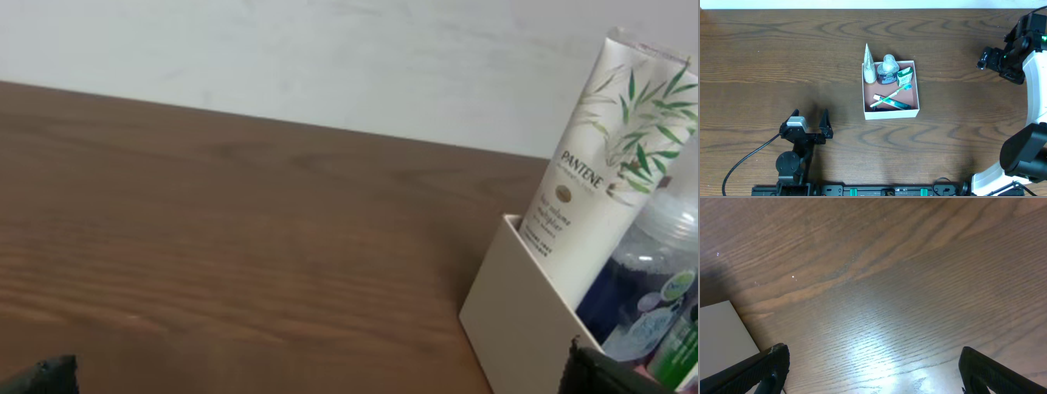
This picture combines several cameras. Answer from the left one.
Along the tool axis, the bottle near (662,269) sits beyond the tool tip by 17.5 cm.
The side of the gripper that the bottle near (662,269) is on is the right.
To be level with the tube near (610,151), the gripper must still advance 16.9 cm.
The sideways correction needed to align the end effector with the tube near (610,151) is 15.2 cm right.
